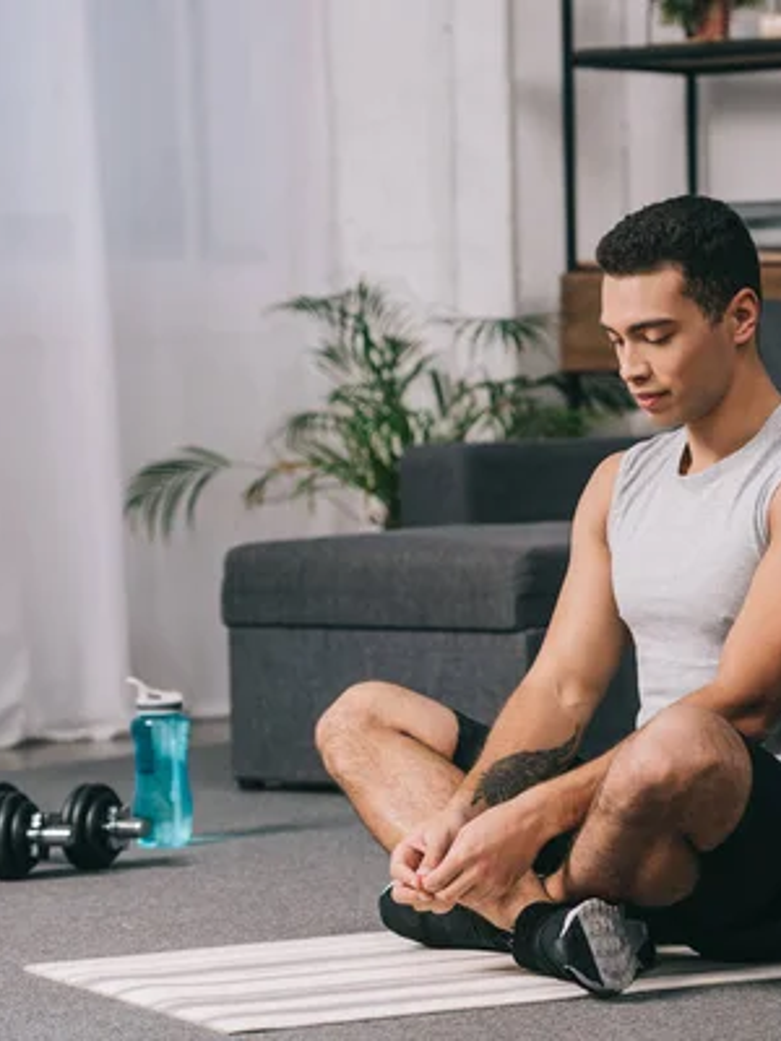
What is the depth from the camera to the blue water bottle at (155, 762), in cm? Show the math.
Edges: (158, 688), (165, 849)
Physical span across the line of sight ≈ 23.5 cm
Apparent span = √((165 − 158)² + (849 − 688)²) = 161 px
Focal length ≈ 2760 px
Distance = focal length × physical span ÷ apparent span = 2760 × 23.5 ÷ 161 = 402.9 cm
